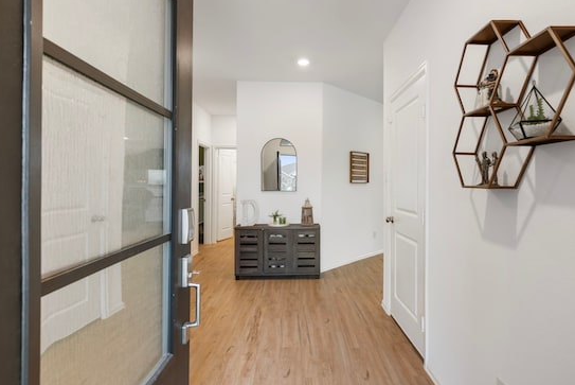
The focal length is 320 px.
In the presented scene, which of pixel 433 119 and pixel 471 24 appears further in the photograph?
pixel 433 119

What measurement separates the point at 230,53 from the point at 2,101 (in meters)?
3.34

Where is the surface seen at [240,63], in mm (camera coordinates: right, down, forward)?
(-531, -1500, 3709)

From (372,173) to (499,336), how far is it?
396 cm

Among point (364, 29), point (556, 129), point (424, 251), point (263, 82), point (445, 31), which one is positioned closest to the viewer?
point (556, 129)

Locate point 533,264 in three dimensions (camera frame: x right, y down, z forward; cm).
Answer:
(90, 26, 111)

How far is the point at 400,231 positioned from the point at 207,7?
95.1 inches

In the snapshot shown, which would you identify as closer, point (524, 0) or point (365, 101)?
point (524, 0)

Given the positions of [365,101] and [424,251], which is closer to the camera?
[424,251]

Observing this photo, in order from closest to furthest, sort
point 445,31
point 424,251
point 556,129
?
point 556,129, point 445,31, point 424,251

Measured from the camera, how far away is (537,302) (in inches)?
43.1

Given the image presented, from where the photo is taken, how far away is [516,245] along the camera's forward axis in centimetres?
120

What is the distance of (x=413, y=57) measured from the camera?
230 centimetres

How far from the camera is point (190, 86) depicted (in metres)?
1.10

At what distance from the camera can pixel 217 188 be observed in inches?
252

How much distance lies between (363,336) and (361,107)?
3.58 m

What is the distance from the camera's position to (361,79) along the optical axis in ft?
13.7

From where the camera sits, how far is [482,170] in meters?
1.33

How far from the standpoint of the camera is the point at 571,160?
944 millimetres

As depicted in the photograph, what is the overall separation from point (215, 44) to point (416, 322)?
311cm

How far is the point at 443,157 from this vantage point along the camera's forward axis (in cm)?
183

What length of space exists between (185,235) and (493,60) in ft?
4.81

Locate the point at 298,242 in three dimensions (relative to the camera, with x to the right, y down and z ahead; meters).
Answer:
(0.14, 0.63, 4.03)
